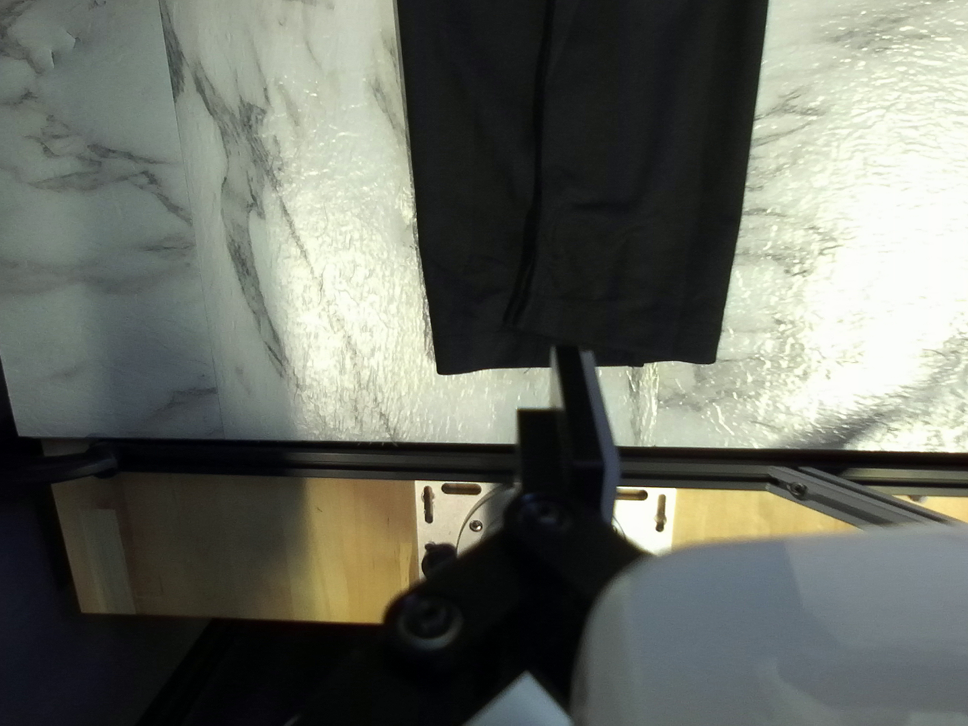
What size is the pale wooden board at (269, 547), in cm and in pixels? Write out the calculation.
Real span ≈ 28.0 cm
Opposite edges: (65, 542), (413, 552)
Span in the image = √((413 - 65)² + (552 - 542)²) = 348 px
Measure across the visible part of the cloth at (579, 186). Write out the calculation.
Real span ≈ 19.9 cm
Opposite edges: (414, 186), (743, 186)
Span in the image = 743 - 414 = 329 px
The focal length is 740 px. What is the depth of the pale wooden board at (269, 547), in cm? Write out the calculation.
Depth = focal length × real span / span in the image = 740 × 28.0 / 348 = 59.5 cm
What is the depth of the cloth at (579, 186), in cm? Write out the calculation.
Depth = focal length × real span / span in the image = 740 × 19.9 / 329 = 44.8 cm
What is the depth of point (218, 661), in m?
0.89
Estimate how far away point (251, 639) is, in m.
0.92
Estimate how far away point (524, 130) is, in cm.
44.2
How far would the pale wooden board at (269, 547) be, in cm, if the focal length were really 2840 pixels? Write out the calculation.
Depth = focal length × real span / span in the image = 2840 × 28.0 / 348 = 228.5 cm
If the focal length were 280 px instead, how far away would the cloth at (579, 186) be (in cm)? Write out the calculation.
Depth = focal length × real span / span in the image = 280 × 19.9 / 329 = 16.9 cm
